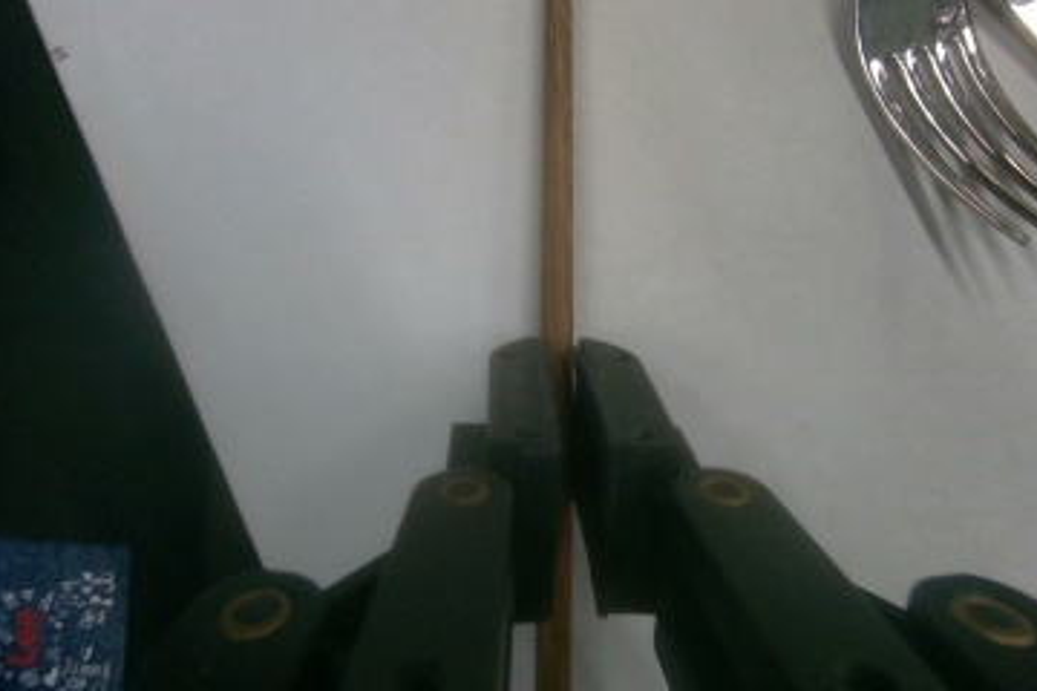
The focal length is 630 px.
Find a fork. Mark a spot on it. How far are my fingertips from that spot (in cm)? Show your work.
Where the fingertips would meet: at (552, 382), depth ≈ 11.2 cm
Fork: at (928, 79), depth ≈ 11.8 cm
Forward = object depth − fingertip depth = 11.8 − 11.2 = 0.6 cm
Right of the fingertips ≈ 7.2 cm
Down from the fingertips ≈ -5.7 cm
Total distance = √(forward² + right² + down²) = √(0.6² + 7.2² + (-5.7)²) = 9.2 cm
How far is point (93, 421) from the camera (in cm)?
11.9
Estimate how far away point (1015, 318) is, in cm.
11.4
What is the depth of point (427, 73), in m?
0.122
